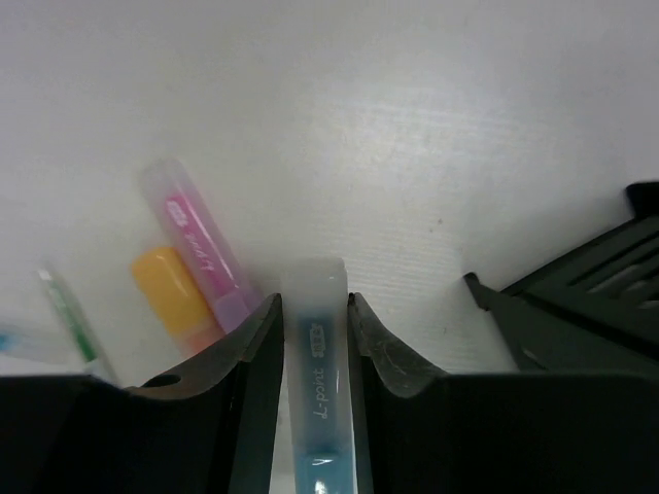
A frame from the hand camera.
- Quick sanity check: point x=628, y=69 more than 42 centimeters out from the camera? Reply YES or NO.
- NO
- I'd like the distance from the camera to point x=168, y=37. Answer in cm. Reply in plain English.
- Roughly 18.6 centimeters from the viewpoint.
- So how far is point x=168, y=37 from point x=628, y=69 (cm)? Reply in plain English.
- About 22.4 centimeters.
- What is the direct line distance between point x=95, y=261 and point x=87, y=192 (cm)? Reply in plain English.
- ~3.3 centimeters
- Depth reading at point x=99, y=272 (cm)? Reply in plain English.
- I'd estimate 19.7 centimeters.
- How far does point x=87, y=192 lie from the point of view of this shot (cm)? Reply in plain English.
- It's 19.2 centimeters away.
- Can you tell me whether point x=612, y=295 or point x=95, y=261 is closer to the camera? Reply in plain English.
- Should be point x=612, y=295.
